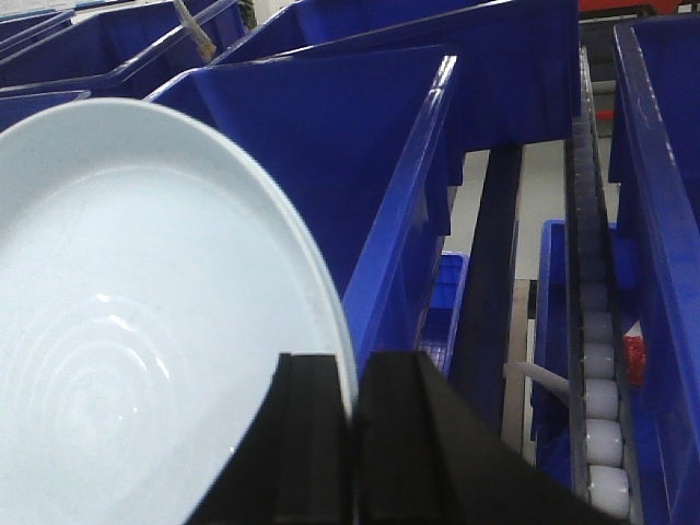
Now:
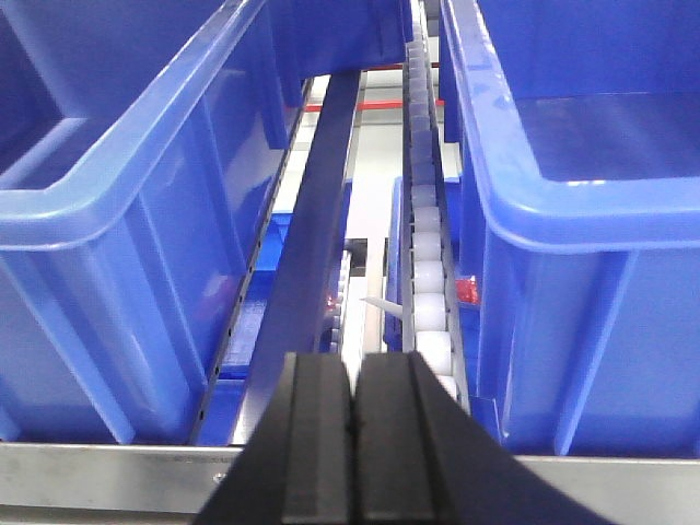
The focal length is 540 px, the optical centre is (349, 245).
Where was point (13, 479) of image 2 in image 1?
out of view
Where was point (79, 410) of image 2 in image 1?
hidden
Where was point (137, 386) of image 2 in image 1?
hidden
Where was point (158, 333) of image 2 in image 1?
hidden
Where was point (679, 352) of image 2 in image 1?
out of view
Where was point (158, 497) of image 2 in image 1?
out of view
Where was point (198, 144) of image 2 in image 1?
[395, 282]
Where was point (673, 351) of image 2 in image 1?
out of view
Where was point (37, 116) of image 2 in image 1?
hidden
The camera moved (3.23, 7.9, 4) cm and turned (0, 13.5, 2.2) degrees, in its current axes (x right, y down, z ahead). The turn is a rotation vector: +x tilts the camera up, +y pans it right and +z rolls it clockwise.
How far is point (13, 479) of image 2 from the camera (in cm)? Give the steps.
Same point in image 1: out of view, so can't triangulate
Depth by eye ≈ 27.9 cm
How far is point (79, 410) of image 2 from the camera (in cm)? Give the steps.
Same point in image 1: hidden, so can't triangulate
Depth by eye ≈ 26.6 cm
